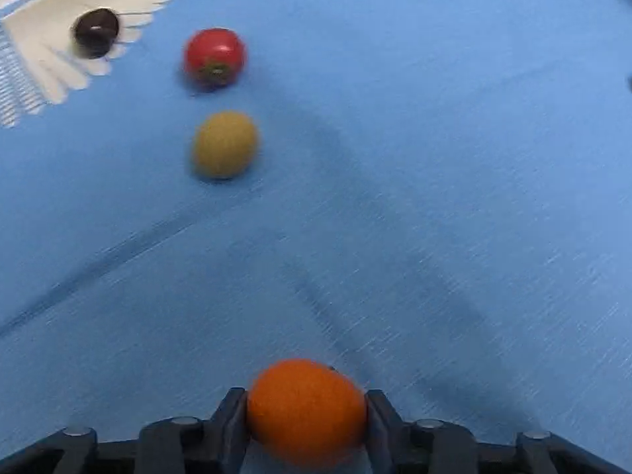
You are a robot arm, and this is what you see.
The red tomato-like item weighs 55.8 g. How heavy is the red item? The red item weighs 55.8 g.
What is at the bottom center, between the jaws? It is a round orange object that looks like a small citrus fruit.
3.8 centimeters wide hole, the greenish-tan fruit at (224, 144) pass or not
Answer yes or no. yes
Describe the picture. A gripper holds a round orange fruit above a blue cloth, with a few other small round items lying further away.
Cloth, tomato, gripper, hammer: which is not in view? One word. Hammer
